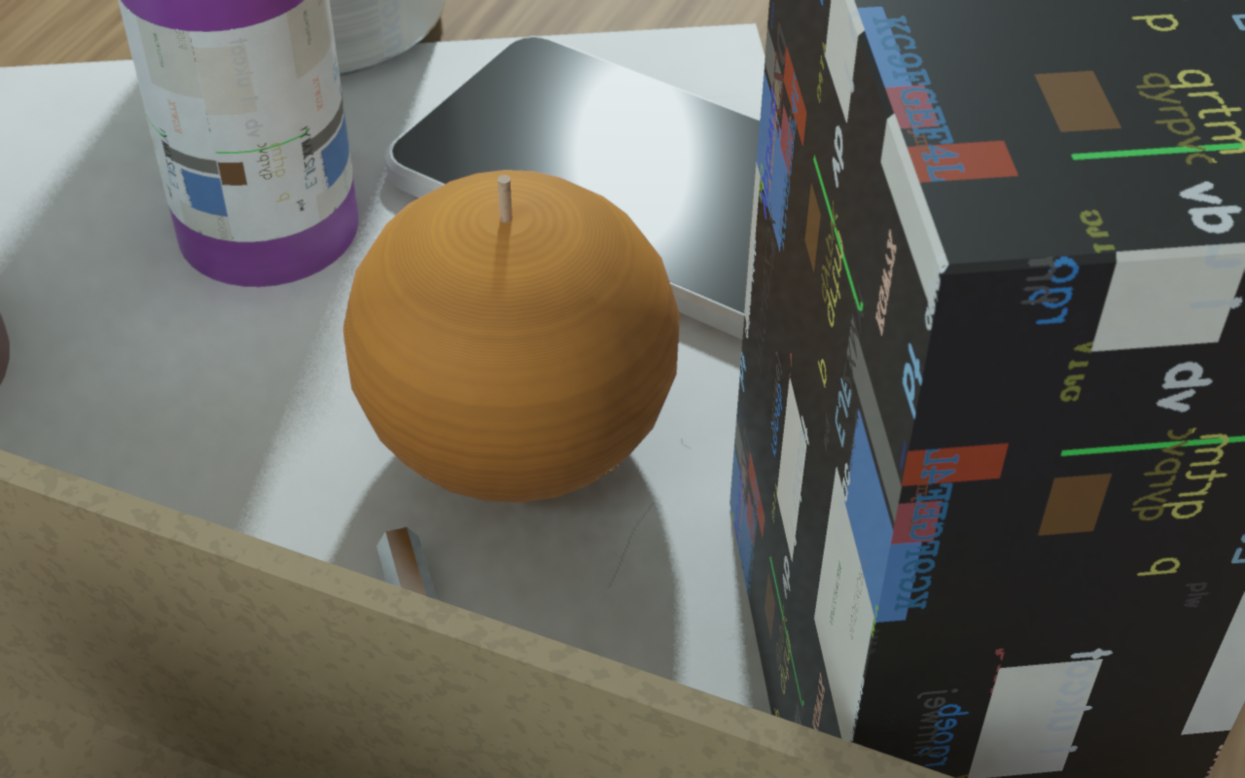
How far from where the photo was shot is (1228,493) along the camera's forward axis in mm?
224

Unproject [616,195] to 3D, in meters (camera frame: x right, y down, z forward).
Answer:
(-0.002, -0.049, 0.435)

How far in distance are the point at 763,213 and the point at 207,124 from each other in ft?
0.485

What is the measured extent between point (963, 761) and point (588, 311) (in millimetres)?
116

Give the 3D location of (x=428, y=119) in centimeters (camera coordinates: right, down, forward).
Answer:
(-5.2, -7.2, 45.6)

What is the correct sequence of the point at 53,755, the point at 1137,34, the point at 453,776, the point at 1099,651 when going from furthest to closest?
the point at 53,755, the point at 453,776, the point at 1099,651, the point at 1137,34

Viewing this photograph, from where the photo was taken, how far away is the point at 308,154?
1.318 feet

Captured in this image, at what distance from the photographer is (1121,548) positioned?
0.230 meters

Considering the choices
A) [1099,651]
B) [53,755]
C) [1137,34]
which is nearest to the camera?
[1137,34]

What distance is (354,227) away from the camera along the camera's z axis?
0.434 meters

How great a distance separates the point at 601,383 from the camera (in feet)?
1.104

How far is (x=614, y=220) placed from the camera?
13.78 inches

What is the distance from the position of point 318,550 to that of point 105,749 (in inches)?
2.42

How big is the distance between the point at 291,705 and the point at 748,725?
89mm

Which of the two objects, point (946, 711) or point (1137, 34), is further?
point (946, 711)

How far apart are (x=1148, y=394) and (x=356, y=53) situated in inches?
12.38

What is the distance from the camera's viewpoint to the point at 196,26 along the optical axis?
367 mm

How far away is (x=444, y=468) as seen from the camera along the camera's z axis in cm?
34.6

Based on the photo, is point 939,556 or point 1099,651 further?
point 1099,651

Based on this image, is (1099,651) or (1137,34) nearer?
(1137,34)

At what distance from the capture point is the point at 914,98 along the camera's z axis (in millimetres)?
210

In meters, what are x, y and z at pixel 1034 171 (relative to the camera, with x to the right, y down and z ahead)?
(0.048, -0.025, 0.201)

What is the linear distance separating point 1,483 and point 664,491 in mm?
147
